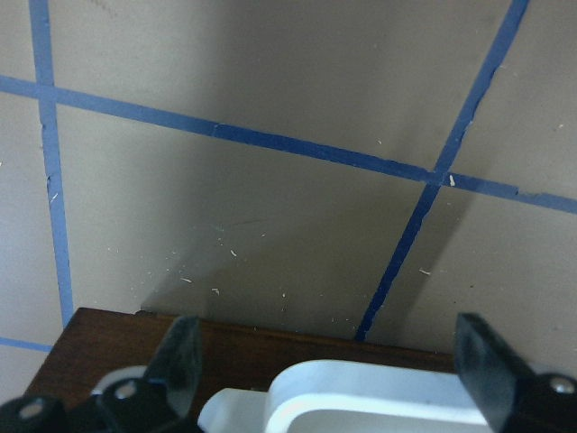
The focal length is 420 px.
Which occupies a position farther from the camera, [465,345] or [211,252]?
[211,252]

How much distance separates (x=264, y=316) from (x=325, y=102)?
0.597 feet

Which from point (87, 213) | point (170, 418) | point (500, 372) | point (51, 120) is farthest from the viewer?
point (87, 213)

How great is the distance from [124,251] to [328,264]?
0.15 m

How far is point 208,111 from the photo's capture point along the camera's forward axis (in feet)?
0.81

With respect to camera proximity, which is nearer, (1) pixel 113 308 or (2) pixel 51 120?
(2) pixel 51 120

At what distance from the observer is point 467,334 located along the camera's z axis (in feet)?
0.43

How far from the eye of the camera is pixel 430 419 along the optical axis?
0.556 ft

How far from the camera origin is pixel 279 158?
0.26 metres

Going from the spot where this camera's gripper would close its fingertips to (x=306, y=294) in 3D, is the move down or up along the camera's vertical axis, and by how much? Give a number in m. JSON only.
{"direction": "down", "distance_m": 0.023}

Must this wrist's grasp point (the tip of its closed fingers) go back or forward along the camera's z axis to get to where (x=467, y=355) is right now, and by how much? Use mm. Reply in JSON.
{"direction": "back", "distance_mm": 29}

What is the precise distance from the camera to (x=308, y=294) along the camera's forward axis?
32.7cm

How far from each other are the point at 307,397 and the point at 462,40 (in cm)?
19.4

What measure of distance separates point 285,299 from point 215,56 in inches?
7.31

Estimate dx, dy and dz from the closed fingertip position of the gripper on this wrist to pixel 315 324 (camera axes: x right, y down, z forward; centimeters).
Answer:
(0.4, 5.0, 18.6)

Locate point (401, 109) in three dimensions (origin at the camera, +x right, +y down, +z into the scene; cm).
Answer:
(6.1, -6.1, 24.5)

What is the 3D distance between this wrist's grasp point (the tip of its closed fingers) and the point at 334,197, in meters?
0.13

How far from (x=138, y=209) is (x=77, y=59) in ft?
0.33

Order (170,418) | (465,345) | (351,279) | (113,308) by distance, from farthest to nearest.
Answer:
(113,308), (351,279), (465,345), (170,418)

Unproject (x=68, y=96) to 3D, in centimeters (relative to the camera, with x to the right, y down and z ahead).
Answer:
(-13.2, -6.9, 24.4)

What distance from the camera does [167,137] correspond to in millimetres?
258

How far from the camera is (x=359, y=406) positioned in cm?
17.0

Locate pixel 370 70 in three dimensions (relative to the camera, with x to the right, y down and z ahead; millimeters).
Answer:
(41, -80, 233)

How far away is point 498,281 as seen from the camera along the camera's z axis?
1.037 feet

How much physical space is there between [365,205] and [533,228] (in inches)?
4.63

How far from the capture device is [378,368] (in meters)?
0.18

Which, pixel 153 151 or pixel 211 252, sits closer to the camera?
pixel 153 151
